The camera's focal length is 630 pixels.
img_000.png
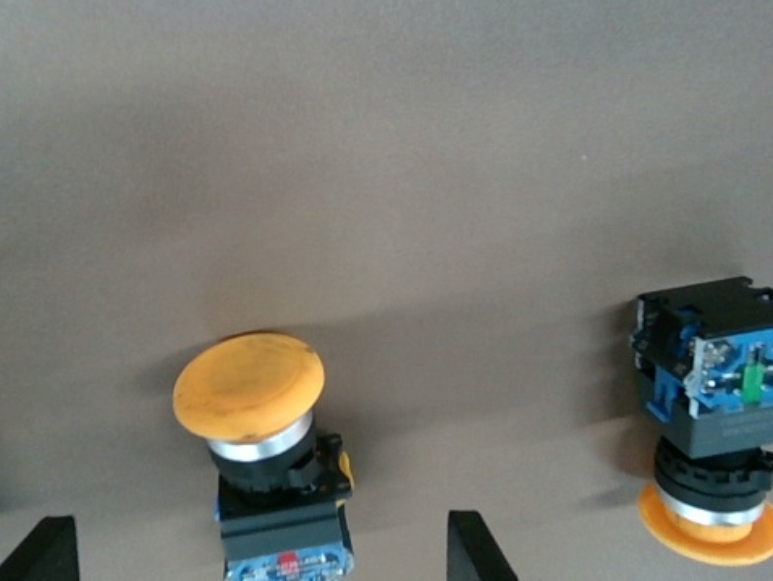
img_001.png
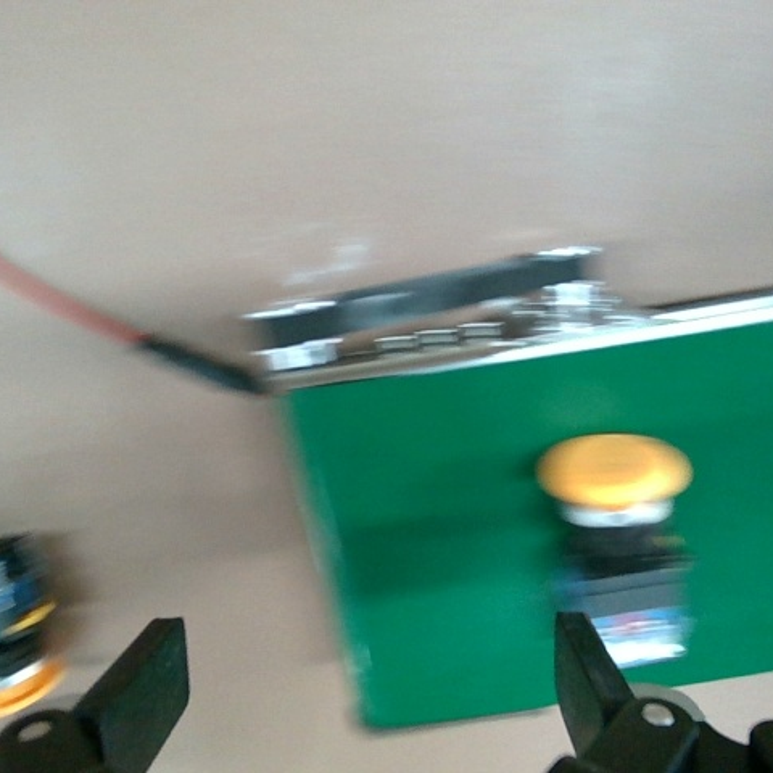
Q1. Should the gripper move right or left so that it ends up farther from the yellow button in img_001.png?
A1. Left.

